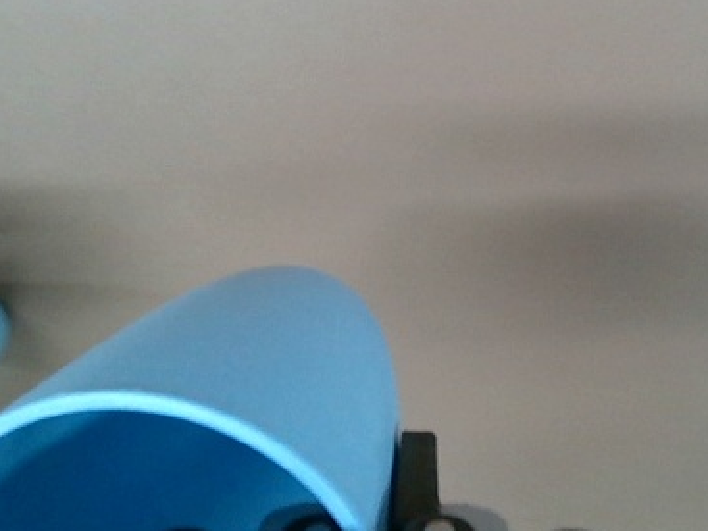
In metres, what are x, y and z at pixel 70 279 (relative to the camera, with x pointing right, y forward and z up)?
(-0.182, 0.509, -0.008)

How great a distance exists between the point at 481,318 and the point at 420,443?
34.5cm

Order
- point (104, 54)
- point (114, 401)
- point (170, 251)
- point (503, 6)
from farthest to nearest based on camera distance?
point (170, 251) → point (104, 54) → point (503, 6) → point (114, 401)

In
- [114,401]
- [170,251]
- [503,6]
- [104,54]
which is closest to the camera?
[114,401]

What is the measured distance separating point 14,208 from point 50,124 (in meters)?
0.06

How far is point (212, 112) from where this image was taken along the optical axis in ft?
1.50

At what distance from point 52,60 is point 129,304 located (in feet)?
0.53

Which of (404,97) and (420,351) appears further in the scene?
(420,351)

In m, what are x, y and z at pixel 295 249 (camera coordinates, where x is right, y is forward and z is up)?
(-0.036, 0.486, 0.011)

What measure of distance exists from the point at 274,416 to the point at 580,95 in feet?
1.22

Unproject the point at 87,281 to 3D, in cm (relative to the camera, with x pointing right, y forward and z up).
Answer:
(-17.1, 50.9, -0.9)

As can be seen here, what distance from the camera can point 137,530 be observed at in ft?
0.57

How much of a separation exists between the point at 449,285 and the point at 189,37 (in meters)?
0.22

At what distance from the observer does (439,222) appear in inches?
18.49

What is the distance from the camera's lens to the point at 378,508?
123mm

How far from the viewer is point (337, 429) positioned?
0.406 feet

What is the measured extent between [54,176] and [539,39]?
310 mm

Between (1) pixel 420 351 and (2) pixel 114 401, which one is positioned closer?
(2) pixel 114 401

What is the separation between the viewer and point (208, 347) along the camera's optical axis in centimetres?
12.8

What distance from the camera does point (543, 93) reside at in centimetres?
43.3

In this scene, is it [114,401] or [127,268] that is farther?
[127,268]

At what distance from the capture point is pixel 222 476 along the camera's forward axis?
195 millimetres

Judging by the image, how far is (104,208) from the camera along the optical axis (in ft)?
1.60
